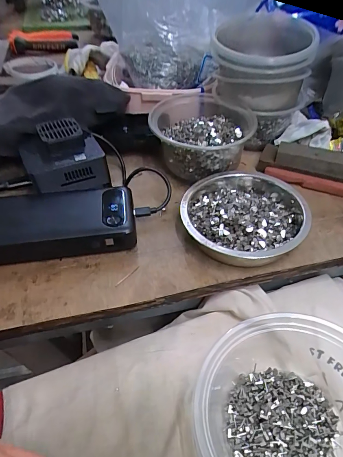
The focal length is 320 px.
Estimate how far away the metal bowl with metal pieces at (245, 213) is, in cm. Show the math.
Edges: (180, 219), (311, 219)
True span ≈ 13.0 cm
Span in pixels = 311 - 180 = 131 px
Distance from the camera = focal length × true span / span in pixels = 320 × 13.0 / 131 = 31.8 cm
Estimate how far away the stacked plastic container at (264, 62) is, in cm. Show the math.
Edges: (211, 43), (319, 43)
True span ≈ 12.8 cm
Span in pixels = 319 - 211 = 108 px
Distance from the camera = focal length × true span / span in pixels = 320 × 12.8 / 108 = 37.9 cm
